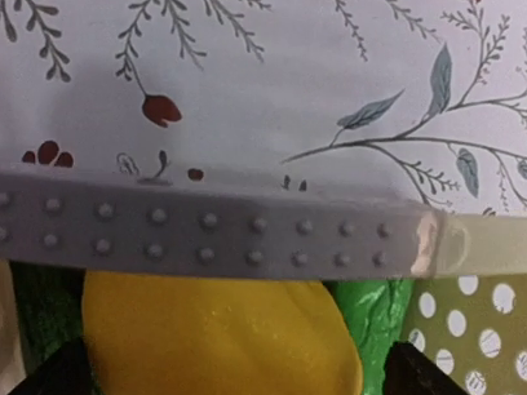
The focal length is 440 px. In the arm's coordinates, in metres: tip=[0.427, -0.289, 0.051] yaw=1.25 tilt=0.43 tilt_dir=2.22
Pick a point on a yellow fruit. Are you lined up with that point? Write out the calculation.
Yellow fruit: at (216, 369)
Where the gripper would land: (238, 367)
Gap right in the picture ≈ -0.006 m
Gap up in the picture ≈ 0.002 m
Picture right, in the arm's axes = (cos(yaw), sin(yaw)) = (cos(1.25), sin(1.25)) = (0.315, 0.949)
Picture up, in the arm's axes = (-sin(yaw), cos(yaw)) = (-0.949, 0.315)
Move = gap right × picture right + gap up × picture up = -0.006 × (0.315, 0.949) + 0.002 × (-0.949, 0.315) = (-0.004, -0.005) m
Goal = tip + move = (0.427, -0.289) + (-0.004, -0.005) = (0.423, -0.294) m
Length of the move = √((-0.004)² + (-0.005)²) = 0.006 m
Lined up (within 0.02 m)? 0.006 < 0.02, so yes
